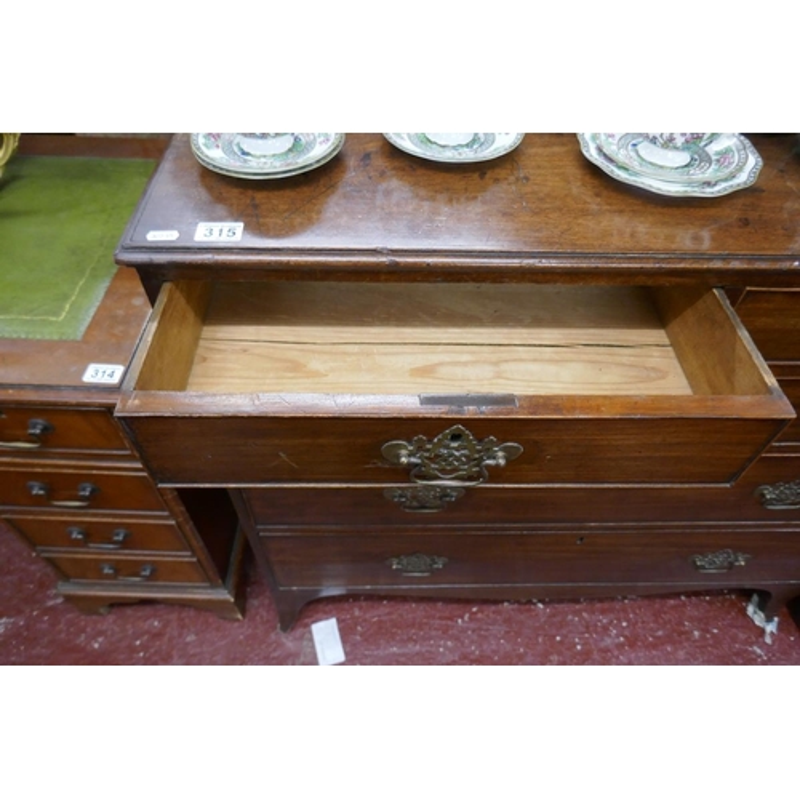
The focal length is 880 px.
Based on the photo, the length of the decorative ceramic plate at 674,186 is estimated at 5.7in.
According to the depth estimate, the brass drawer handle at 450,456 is 26.6in from the camera.
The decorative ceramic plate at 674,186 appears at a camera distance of 29.3in.
